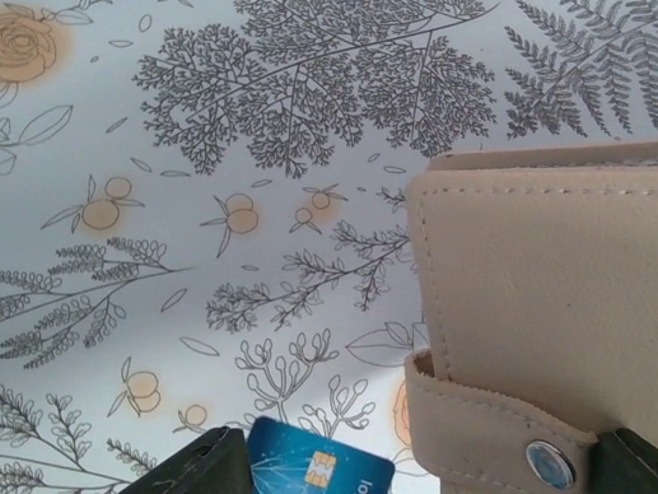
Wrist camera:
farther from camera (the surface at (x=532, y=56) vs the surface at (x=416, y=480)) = surface at (x=532, y=56)
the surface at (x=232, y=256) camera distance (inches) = 8
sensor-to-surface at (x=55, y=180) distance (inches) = 8
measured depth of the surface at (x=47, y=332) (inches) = 8
